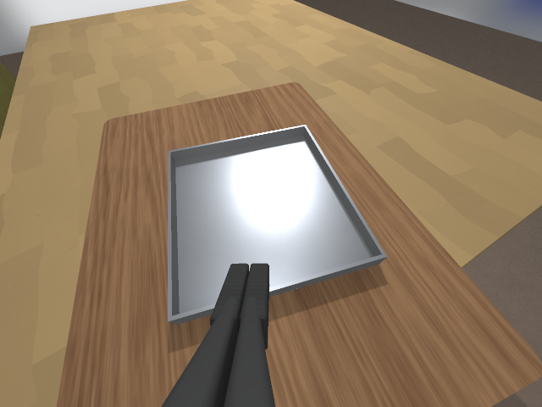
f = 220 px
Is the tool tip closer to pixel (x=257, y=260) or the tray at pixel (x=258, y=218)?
Pixel (x=257, y=260).

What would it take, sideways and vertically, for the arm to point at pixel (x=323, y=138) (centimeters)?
Right by 9.8 cm, then up by 8.4 cm.

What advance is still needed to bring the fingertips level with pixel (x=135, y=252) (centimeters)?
14.5 cm.

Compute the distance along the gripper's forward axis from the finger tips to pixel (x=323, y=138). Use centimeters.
30.1 cm.

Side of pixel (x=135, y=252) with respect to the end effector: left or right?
Left.

